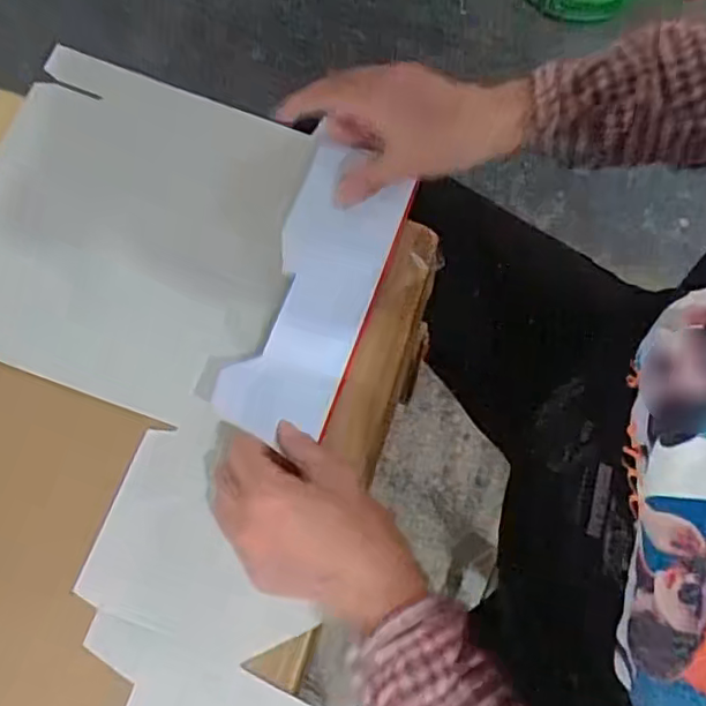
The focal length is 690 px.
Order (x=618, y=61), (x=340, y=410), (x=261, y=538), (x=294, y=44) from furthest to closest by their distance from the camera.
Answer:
(x=294, y=44)
(x=340, y=410)
(x=618, y=61)
(x=261, y=538)

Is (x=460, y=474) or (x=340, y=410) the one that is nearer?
(x=340, y=410)

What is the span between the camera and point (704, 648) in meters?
0.193

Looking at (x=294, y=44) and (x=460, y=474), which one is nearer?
(x=460, y=474)

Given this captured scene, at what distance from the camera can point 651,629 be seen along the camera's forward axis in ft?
0.699

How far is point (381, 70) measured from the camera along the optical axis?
0.452 meters

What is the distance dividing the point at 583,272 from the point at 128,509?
15.24 inches

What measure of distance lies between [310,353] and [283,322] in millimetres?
27

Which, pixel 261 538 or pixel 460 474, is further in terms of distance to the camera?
pixel 460 474

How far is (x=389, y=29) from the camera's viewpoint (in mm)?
1500

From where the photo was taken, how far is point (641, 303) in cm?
54.9

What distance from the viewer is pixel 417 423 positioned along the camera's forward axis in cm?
115.9

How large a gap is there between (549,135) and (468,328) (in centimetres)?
19.8

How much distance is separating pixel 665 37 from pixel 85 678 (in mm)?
502

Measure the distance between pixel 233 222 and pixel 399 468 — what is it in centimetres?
68.3

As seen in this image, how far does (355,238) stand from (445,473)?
0.752m

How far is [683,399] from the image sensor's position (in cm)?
22.4

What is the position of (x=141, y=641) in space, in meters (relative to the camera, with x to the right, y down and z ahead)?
(-0.124, 0.169, 0.403)

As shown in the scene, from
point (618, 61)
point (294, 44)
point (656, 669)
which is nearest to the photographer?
point (656, 669)

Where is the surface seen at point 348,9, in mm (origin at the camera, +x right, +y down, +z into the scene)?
(-9, -745, 1492)

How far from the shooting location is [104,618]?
1.330ft

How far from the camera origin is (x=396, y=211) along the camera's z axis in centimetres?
47.0

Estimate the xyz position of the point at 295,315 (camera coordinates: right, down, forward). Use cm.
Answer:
(-3.7, -2.4, 44.6)
